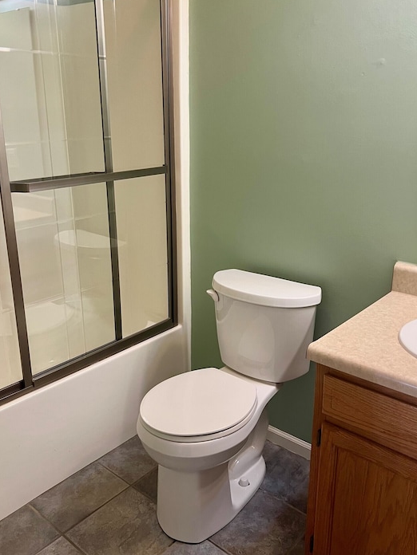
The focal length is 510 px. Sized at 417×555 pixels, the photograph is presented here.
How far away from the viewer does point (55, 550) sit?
1.74m

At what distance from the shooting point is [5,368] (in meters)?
2.28

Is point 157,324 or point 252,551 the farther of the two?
point 157,324

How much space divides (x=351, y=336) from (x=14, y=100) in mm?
1863

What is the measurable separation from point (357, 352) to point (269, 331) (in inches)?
23.1

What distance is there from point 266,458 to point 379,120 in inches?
56.1

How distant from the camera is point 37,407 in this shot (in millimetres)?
1912

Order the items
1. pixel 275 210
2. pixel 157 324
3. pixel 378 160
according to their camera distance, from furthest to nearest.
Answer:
pixel 157 324 > pixel 275 210 > pixel 378 160

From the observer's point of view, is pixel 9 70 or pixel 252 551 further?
pixel 9 70

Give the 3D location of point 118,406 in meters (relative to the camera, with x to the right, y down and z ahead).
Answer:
(-0.39, 0.56, 2.24)

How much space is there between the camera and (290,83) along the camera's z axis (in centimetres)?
182

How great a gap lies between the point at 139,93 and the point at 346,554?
1904mm

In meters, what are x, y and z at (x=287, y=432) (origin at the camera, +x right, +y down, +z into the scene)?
(0.34, 0.67, 2.22)

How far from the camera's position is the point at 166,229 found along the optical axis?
2.35 metres

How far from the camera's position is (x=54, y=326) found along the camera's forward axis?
2.52 meters

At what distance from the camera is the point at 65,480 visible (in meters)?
2.07

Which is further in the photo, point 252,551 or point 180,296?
point 180,296

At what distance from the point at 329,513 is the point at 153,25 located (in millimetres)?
1929

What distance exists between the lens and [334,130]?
1.75 meters

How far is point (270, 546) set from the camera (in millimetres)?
1770

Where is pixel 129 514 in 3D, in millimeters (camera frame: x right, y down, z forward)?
(-289, 872, 1899)

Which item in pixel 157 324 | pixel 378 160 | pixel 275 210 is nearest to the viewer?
pixel 378 160

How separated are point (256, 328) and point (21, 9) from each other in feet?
5.63
